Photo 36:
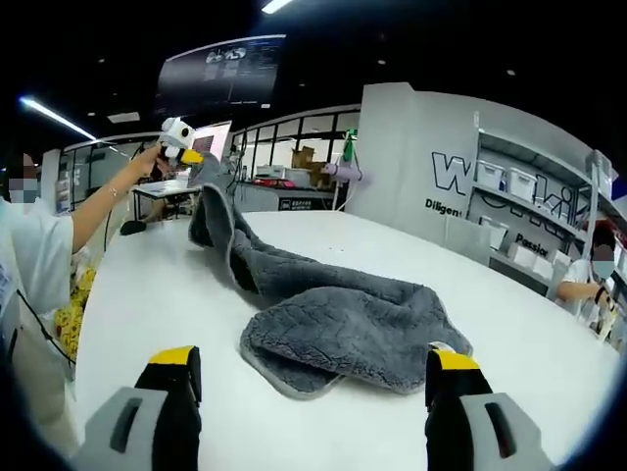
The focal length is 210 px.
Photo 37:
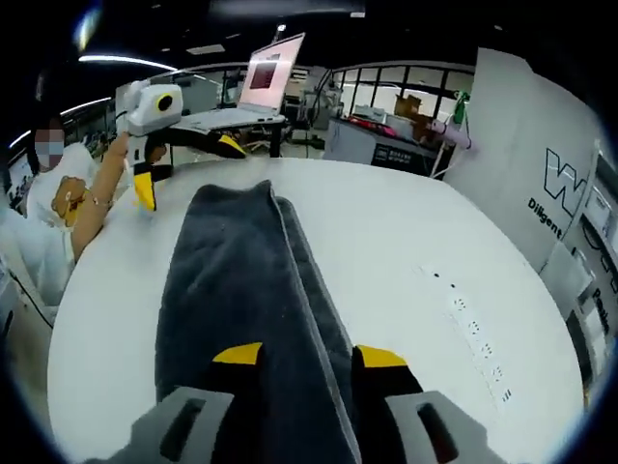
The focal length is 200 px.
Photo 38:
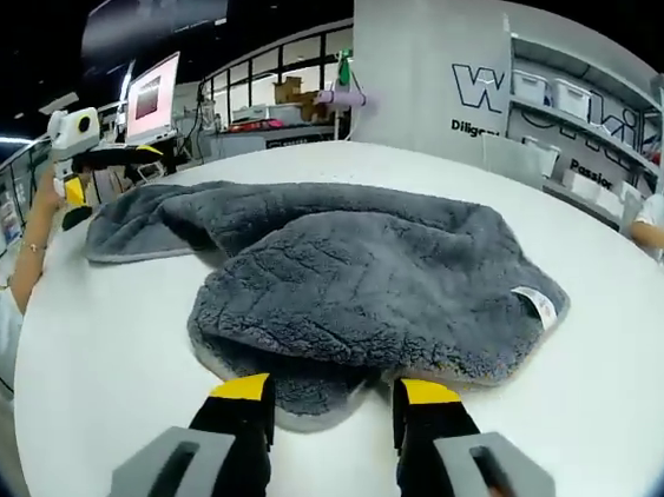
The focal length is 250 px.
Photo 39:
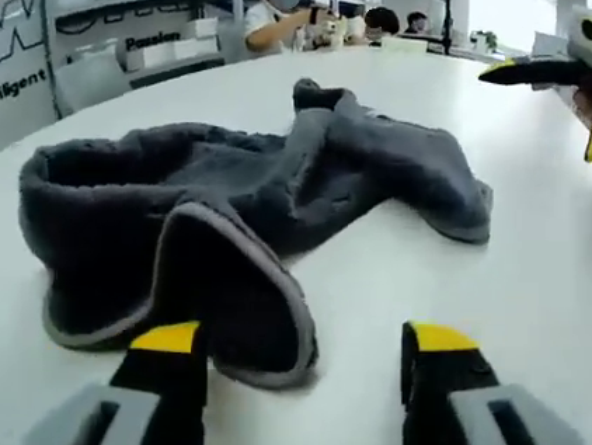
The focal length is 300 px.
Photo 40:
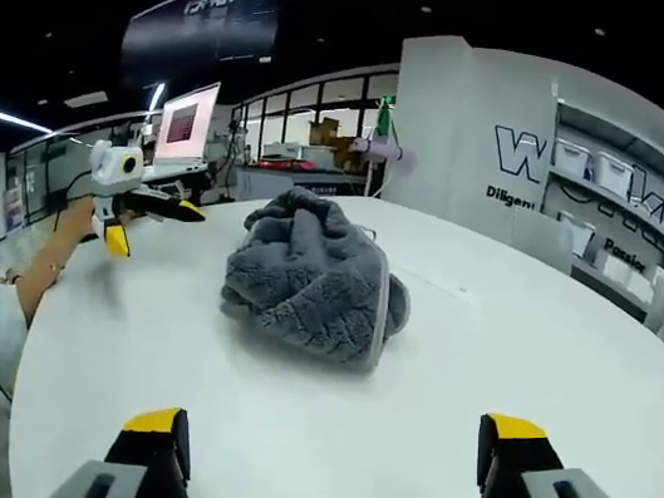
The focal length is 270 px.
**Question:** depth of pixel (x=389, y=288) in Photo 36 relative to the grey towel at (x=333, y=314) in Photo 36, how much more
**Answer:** around 8 centimetres

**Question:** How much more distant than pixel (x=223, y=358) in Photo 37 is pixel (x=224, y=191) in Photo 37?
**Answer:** around 22 centimetres

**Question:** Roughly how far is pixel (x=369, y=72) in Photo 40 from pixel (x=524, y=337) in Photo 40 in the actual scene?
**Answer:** around 404 centimetres

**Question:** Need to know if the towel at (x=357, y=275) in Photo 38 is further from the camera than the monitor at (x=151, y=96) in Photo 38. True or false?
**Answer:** false

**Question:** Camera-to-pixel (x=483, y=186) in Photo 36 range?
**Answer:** around 131 centimetres

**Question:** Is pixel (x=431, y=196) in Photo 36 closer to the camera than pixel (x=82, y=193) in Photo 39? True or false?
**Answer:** false

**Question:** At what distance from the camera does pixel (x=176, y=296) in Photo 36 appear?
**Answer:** around 26 centimetres

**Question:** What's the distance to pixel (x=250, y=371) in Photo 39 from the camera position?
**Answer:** around 13 centimetres

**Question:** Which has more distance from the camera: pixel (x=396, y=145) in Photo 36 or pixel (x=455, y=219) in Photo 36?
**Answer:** pixel (x=396, y=145) in Photo 36

